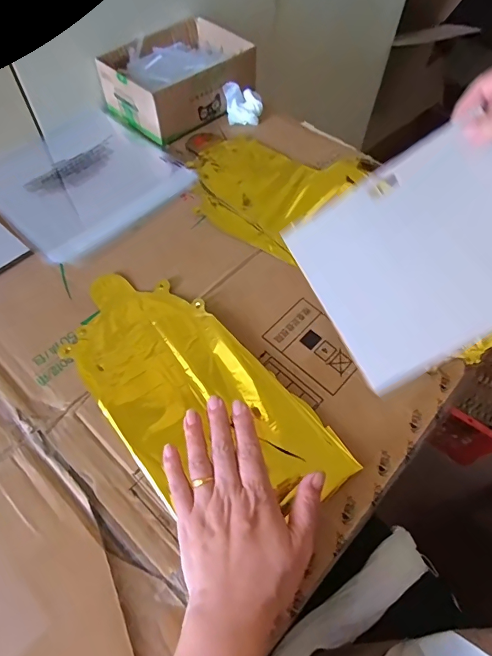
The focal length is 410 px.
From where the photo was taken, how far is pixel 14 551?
0.31 meters

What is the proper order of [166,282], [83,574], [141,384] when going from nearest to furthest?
[83,574] < [141,384] < [166,282]

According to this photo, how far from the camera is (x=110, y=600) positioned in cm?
30.1

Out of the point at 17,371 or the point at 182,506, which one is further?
the point at 17,371

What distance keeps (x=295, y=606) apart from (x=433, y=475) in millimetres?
1049

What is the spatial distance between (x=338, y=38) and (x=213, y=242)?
1.22 metres

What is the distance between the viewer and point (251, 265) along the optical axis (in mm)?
458

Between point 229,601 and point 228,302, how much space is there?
10.36 inches

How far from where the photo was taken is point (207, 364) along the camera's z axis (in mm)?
392

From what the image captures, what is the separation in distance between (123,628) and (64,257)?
0.55m

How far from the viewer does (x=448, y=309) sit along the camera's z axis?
38.3 cm

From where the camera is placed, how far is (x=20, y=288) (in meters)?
0.44

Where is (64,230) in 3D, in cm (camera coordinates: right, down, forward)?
(-29.9, -16.1, 68.3)

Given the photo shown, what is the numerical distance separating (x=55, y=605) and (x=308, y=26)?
155.3cm

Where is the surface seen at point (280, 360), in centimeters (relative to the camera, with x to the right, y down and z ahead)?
(3.3, 3.1, 40.2)

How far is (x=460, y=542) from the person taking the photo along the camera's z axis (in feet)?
3.64

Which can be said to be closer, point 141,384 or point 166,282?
point 141,384

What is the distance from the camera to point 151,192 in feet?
2.45

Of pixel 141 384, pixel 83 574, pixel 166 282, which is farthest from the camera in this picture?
pixel 166 282

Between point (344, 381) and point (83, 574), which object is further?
point (344, 381)

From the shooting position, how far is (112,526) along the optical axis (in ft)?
1.07

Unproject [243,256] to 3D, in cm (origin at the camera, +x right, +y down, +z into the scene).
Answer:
(-0.3, -8.0, 46.4)

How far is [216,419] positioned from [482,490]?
1.07m
